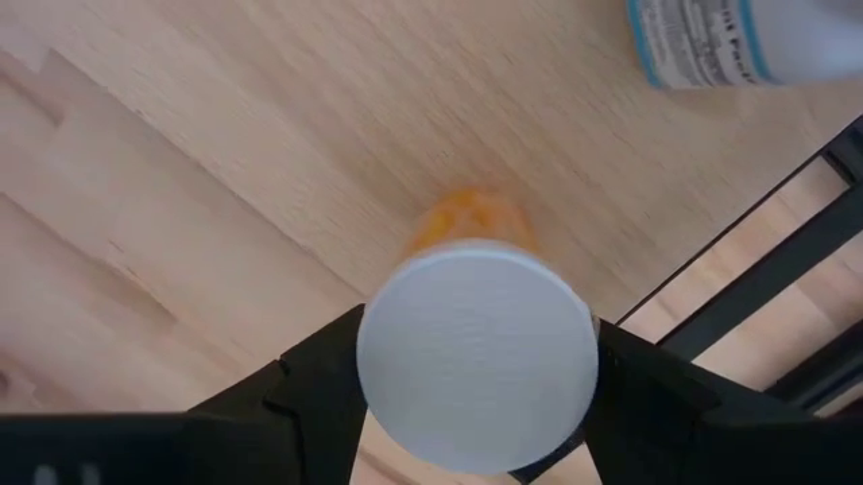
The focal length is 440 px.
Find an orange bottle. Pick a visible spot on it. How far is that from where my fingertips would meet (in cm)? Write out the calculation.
Where the fingertips would meet: pixel (469, 319), depth ≈ 10.9 cm
Orange bottle: pixel (475, 336), depth ≈ 7.9 cm
Forward = object depth - fingertip depth = 7.9 - 10.9 = -3.0 cm
Right of the fingertips ≈ -0.2 cm
Down from the fingertips ≈ -0.2 cm
Straight-line distance = √(forward² + right² + down²) = √((-3.0)² + (-0.2)² + (-0.2)²) = 3.0 cm
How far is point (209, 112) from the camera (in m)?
0.143
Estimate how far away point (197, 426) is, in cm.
3.7
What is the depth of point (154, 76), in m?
0.140
